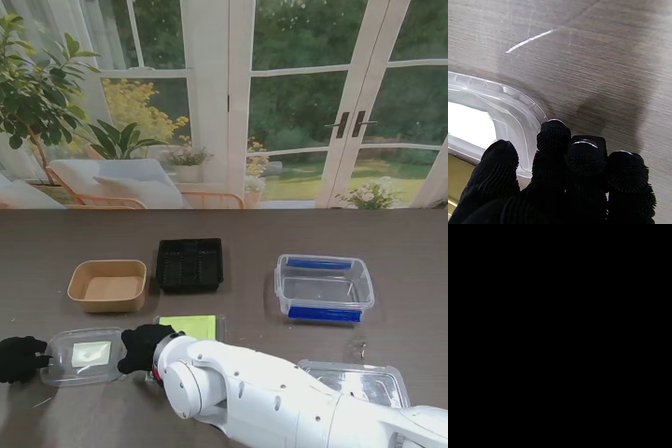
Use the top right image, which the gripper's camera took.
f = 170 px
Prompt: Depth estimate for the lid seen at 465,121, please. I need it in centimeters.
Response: 17.3

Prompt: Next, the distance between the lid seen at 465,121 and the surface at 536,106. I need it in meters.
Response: 0.099

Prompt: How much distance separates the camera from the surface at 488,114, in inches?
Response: 6.1

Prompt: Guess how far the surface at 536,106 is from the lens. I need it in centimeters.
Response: 12.5

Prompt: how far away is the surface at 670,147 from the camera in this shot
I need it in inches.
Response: 4.4

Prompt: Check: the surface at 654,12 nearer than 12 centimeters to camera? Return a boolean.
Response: True

